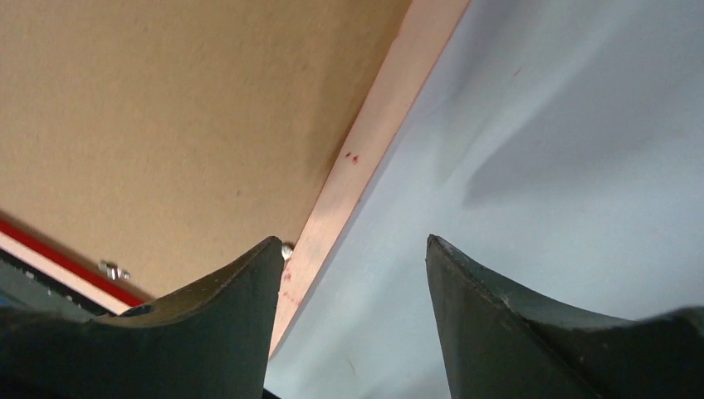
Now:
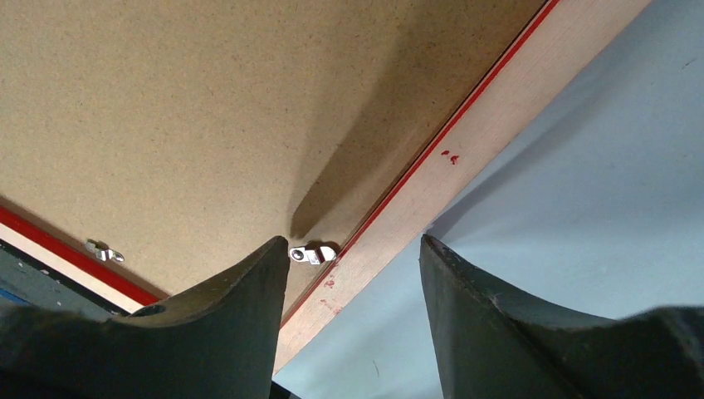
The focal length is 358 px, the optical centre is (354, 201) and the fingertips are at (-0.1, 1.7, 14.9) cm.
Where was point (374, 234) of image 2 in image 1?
[312, 229]
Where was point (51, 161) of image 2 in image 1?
[71, 195]
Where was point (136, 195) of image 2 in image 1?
[136, 217]
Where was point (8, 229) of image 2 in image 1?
[37, 257]
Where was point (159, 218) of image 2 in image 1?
[155, 235]
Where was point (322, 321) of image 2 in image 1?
[288, 313]
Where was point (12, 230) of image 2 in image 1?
[40, 257]
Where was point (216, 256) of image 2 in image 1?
[201, 265]
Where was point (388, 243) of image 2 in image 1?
[324, 235]
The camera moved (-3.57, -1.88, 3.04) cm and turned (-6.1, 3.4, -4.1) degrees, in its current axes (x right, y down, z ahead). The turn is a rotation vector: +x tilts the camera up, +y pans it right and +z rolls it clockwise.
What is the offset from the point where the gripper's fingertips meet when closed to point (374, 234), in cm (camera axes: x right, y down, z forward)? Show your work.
Same point in image 1: (312, 229)
Lens distortion: small
With the camera's turn undone = (312, 229) rotated by (6.1, -3.4, 4.1) degrees = (290, 187)
Shift in x = 290 - 374 = -84 px
Pixels from centre = 290 - 354 = -64 px
Depth = (focal length × move right - pixels from centre × move ahead) / shift = (358 × (-3.57) - (-64) × 3.04) / (-84) = (-1278.06 - (-194.56)) / (-84) = -1083.5 / (-84) = 12.9 cm
Right of the camera = (x - centre x) × depth / focal length = (374 - 354) × 12.9 / 358 = 0.7 cm
Down from the camera = (y - centre y) × depth / focal length = (234 - 201) × 12.9 / 358 = 1.2 cm
Offset = (right, down, depth) - fingertips = (0.7, 1.2, 12.9) - (-0.1, 1.7, 14.9) = (0.8, -0.5, -2.0) cm
Is that point where the fingertips would close? no
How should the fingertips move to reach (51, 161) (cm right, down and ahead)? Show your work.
Same point in image 1: (71, 195)
Lens distortion: small
With the camera's turn undone = (71, 195) rotated by (6.1, -3.4, 4.1) degrees = (34, 133)
Shift in y = 133 - 161 = -28 px
Pixels from centre = 133 - 201 = -68 px
Depth = (focal length × move down - pixels from centre × move ahead) / shift = (358 × (-1.88) - (-68) × 3.04) / (-28) = (-673.04 - (-206.72)) / (-28) = -466.32 / (-28) = 16.7 cm
Right of the camera ≈ -14.4 cm
Down from the camera ≈ -1.9 cm
Offset = (right, down, depth) - fingertips = (-14.4, -1.9, 16.7) - (-0.1, 1.7, 14.9) = (-14.3, -3.6, 1.8) cm
Is that point where the fingertips would close? no
